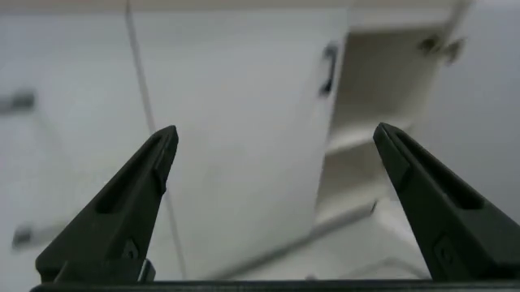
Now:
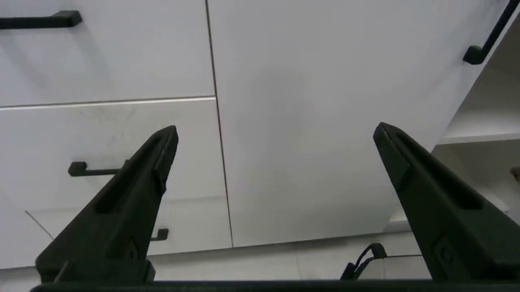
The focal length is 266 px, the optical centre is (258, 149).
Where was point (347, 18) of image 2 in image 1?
[241, 77]
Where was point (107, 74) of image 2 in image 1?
[57, 140]
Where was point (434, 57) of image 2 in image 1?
[302, 94]
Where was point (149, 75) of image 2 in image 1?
[97, 135]
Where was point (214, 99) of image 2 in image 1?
hidden
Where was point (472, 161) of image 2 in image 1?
[357, 164]
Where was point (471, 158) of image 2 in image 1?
[356, 162]
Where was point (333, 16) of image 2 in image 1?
[232, 77]
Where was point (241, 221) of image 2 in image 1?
[190, 255]
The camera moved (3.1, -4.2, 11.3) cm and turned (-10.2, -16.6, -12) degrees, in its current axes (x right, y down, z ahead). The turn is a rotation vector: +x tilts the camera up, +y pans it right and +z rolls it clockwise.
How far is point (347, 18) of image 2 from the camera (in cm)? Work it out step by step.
In image 1: (241, 77)
Lens distortion: small
With the camera's turn undone = (241, 77) rotated by (10.2, 16.6, 12) degrees = (343, 26)
Shift in y = 26 − 18 = 8 px, too small to triangulate
Estimated depth ≈ 31.6 cm
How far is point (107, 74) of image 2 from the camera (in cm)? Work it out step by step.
In image 1: (57, 140)
Lens distortion: small
With the camera's turn undone = (57, 140) rotated by (10.2, 16.6, 12) degrees = (164, 67)
Shift in x = 164 − 107 = 57 px
Pixels from centre = 164 − 258 = -94 px
Depth = (focal length × move right − pixels from centre × move ahead) / shift = (266 × 3.1 − (-94) × 11.3) / 57 = (824.6 − (-1062.2)) / 57 = 1886.8 / 57 = 33.1 cm
